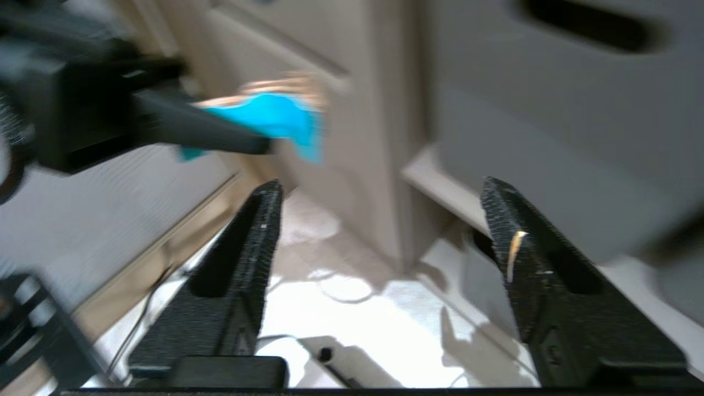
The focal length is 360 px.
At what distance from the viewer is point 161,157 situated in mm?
788

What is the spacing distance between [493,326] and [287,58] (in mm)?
653

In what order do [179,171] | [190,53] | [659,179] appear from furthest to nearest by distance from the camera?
[179,171] → [190,53] → [659,179]

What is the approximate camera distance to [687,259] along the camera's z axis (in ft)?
0.961

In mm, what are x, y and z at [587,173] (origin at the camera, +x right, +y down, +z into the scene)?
(186, -22, 277)

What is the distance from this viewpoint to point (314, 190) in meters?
0.906

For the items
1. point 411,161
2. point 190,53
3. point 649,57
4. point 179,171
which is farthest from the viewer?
point 179,171

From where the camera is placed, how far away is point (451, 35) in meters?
0.267

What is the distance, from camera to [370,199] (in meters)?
0.616

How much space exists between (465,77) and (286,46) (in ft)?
0.826

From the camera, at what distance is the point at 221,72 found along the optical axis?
678 millimetres

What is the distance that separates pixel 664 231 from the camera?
0.288 m

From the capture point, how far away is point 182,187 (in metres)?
0.874

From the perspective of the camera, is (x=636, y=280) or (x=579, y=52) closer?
(x=579, y=52)

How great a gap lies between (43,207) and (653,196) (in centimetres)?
90.9

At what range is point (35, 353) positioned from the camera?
0.414m

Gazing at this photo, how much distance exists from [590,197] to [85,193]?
847 mm

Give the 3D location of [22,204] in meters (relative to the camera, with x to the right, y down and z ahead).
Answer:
(-0.607, 0.007, 0.645)

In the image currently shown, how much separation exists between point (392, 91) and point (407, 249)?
1.380ft

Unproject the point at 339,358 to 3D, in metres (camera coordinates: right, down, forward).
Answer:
(-0.029, 0.353, 0.789)

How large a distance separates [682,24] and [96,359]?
22.50 inches

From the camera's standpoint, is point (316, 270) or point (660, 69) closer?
point (660, 69)

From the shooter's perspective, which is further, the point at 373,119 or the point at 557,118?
the point at 373,119
